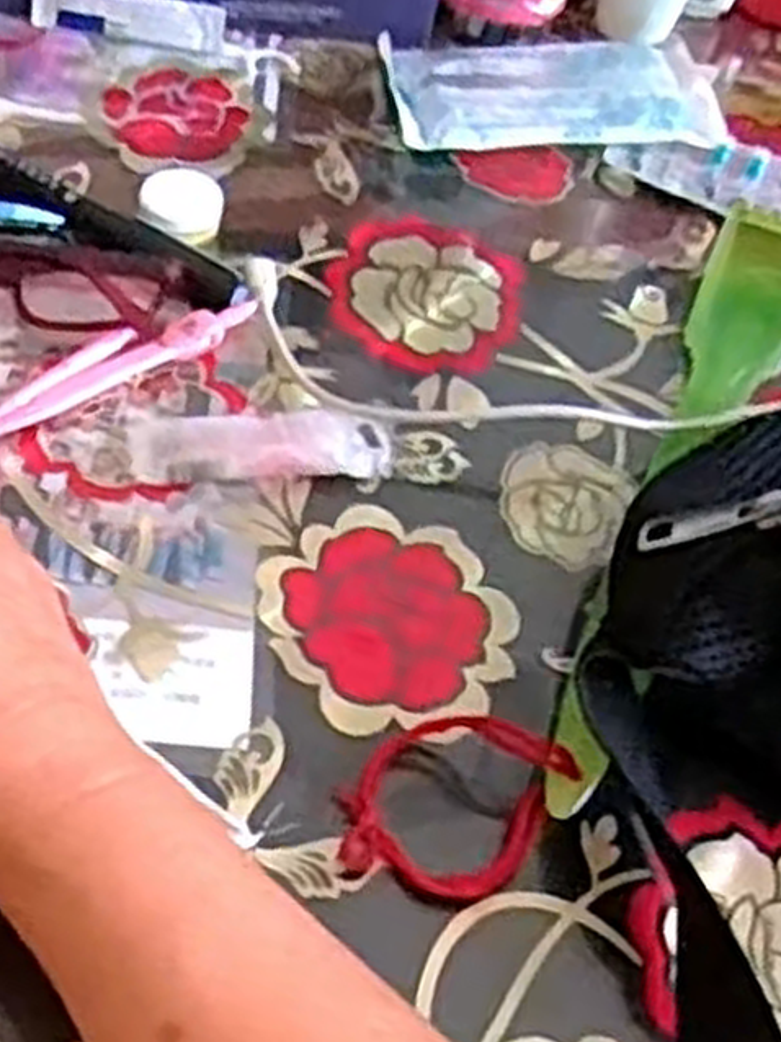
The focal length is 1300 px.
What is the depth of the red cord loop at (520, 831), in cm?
34.7
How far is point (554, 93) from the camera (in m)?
0.542
